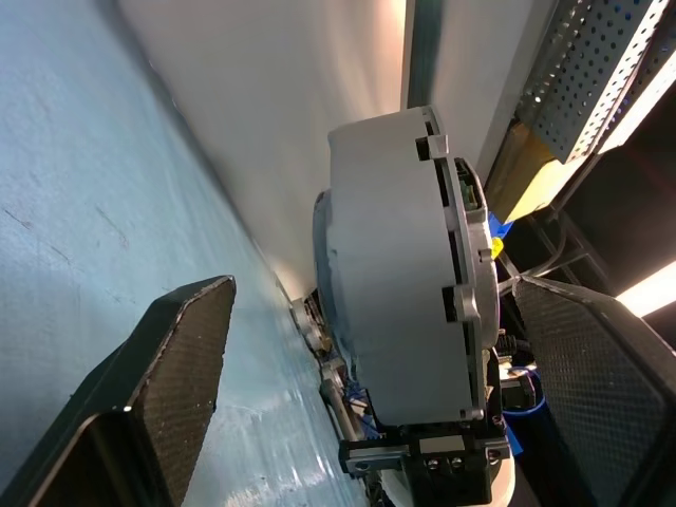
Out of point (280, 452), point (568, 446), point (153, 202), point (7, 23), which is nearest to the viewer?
point (568, 446)

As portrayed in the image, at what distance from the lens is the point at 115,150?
27.4cm

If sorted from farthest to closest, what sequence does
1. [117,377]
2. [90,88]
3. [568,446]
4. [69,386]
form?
[90,88]
[69,386]
[568,446]
[117,377]

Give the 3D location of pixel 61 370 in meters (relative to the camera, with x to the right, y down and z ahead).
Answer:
(-0.089, 0.036, 0.131)

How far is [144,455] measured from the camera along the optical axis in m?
0.061

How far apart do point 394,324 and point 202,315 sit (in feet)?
0.137

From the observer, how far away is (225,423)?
0.264 meters

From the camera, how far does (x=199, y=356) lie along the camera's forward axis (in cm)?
8.1

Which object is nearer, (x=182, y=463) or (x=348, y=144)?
(x=182, y=463)

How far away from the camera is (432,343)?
98 millimetres

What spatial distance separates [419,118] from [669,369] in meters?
0.080

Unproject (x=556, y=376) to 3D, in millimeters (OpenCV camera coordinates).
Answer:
(45, 25, 86)

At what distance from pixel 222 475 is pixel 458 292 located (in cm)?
19.1

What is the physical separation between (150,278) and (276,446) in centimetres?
20.4

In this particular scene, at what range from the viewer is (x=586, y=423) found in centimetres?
7.5

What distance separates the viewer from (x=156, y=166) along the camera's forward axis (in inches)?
14.63

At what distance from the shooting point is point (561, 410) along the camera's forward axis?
0.085 metres

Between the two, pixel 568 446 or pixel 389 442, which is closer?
pixel 568 446

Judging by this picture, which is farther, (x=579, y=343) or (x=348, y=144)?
(x=348, y=144)

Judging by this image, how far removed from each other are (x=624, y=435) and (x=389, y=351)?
4.8 centimetres

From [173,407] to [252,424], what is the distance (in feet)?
0.902

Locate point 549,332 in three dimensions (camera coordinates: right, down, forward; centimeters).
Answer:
(4.5, 1.6, 8.9)

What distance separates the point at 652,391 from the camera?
60mm
